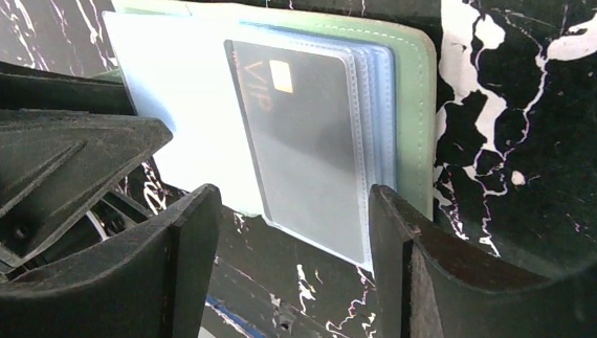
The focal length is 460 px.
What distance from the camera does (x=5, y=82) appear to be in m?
0.20

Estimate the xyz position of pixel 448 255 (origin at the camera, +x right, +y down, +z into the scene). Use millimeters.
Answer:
(28, 16, 85)

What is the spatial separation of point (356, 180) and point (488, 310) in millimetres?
106

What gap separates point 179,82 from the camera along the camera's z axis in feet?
0.61

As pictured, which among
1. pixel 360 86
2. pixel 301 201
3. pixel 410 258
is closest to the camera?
pixel 410 258

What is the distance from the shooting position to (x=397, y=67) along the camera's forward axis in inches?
5.02

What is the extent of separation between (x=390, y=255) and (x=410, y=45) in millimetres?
57

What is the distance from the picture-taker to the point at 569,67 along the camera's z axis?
0.10 metres

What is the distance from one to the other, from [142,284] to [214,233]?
0.06 meters

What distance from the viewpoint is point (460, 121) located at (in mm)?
130

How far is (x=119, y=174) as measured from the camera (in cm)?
20.3

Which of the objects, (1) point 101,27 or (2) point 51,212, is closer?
(2) point 51,212

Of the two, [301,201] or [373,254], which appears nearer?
[373,254]

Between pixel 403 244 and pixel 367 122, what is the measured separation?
0.179ft

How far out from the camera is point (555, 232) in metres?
0.13

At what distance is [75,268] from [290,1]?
10.5 centimetres

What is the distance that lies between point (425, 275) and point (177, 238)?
0.180 ft

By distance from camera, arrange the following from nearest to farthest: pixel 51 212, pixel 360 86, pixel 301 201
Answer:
pixel 360 86
pixel 301 201
pixel 51 212

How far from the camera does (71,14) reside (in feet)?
0.83

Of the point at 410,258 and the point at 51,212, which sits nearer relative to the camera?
the point at 410,258

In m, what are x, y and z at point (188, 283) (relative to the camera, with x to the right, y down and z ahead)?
(-0.026, 0.027, 0.112)

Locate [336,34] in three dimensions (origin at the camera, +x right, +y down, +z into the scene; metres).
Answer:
(0.012, -0.041, 0.137)

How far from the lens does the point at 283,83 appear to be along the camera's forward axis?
0.496ft
